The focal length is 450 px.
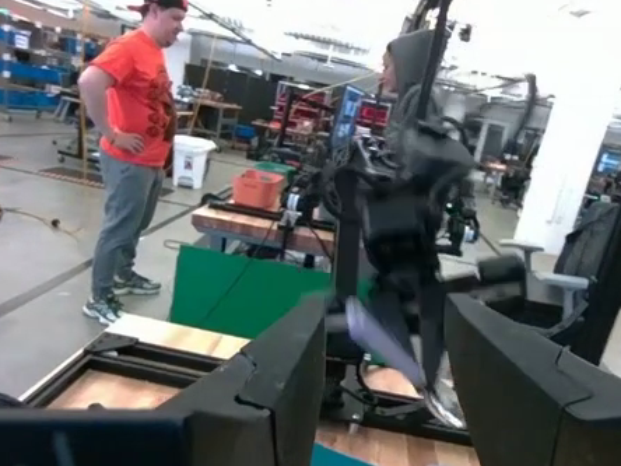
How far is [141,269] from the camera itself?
325.4 cm

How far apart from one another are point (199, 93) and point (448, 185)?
5230 millimetres

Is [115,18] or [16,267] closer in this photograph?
[16,267]

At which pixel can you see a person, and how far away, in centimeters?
(127, 136), 227.8 centimeters

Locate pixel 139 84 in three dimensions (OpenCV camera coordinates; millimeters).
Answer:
(-823, -718, 2266)

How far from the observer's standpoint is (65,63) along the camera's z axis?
5.211m

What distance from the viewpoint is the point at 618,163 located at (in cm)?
455.6

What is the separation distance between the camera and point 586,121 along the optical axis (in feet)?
12.125

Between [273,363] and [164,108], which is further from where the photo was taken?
[164,108]

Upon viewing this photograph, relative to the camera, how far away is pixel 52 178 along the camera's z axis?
5.142 m

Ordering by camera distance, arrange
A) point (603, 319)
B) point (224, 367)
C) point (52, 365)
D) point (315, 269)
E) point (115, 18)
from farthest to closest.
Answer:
1. point (115, 18)
2. point (52, 365)
3. point (315, 269)
4. point (603, 319)
5. point (224, 367)

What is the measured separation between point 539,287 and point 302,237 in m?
1.195

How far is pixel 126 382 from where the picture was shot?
2.295 ft

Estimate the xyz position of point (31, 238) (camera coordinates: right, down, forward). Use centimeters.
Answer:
(-203.8, 4.2, 348.1)

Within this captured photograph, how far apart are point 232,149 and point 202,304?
378.9 centimetres

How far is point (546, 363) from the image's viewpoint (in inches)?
2.64

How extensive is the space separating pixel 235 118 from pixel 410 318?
516.1cm

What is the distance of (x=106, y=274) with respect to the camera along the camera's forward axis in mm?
2557
